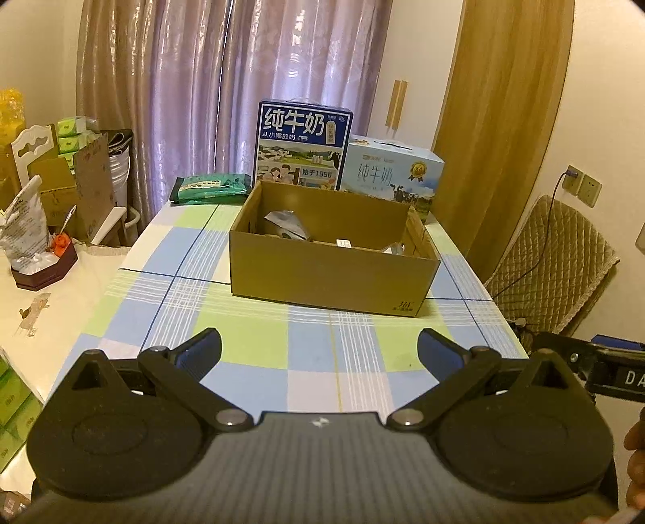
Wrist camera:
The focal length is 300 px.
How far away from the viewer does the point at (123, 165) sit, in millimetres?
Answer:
1328 mm.
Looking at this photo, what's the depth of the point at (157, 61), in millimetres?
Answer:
1210 mm.
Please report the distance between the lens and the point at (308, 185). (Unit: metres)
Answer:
0.769 m.
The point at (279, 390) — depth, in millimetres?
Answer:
372 mm.
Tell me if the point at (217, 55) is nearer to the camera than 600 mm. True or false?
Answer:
False.
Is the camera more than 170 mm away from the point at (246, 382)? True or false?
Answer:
True.
